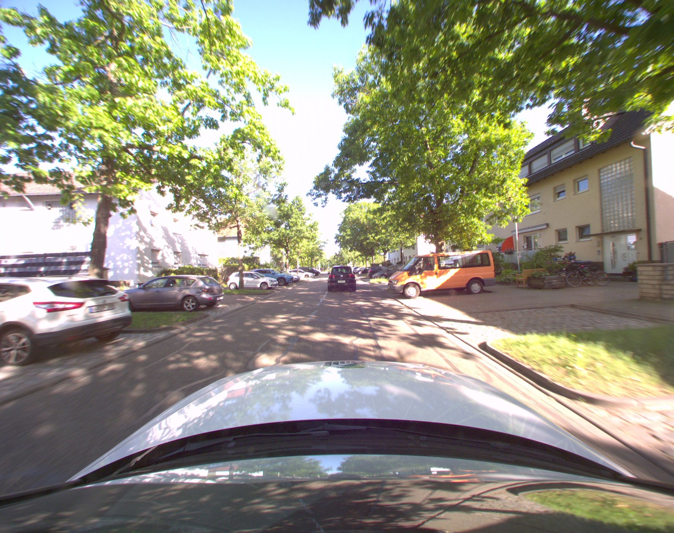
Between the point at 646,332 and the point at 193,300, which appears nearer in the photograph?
the point at 646,332

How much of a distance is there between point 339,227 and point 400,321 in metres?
39.2

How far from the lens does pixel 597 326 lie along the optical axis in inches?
213

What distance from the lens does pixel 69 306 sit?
488cm

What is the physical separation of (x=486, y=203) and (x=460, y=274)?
4.58 m

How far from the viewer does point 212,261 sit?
2678 centimetres

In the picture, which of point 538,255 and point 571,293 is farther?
point 538,255

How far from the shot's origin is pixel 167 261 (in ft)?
64.8

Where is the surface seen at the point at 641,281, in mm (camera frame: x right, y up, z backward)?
(9002, -503, -7584)

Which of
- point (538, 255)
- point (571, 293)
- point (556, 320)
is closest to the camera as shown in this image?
point (556, 320)

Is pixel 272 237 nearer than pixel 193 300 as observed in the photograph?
No

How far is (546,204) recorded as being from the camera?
1708 cm

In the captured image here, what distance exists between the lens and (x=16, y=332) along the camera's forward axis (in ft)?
15.3

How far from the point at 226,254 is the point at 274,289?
22.1 metres

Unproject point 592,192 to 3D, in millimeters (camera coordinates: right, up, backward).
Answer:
(13894, 3970, -13974)

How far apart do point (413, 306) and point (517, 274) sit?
9.14 meters

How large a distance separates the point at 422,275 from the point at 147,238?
1854 centimetres

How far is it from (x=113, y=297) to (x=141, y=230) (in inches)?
577

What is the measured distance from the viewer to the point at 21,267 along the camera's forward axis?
11910 millimetres

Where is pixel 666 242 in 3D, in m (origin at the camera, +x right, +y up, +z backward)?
(14.32, 0.97, -11.13)

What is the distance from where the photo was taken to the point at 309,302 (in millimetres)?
11249

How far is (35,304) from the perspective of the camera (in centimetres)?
466

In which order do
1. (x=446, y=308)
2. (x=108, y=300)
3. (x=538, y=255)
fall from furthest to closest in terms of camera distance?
1. (x=538, y=255)
2. (x=446, y=308)
3. (x=108, y=300)
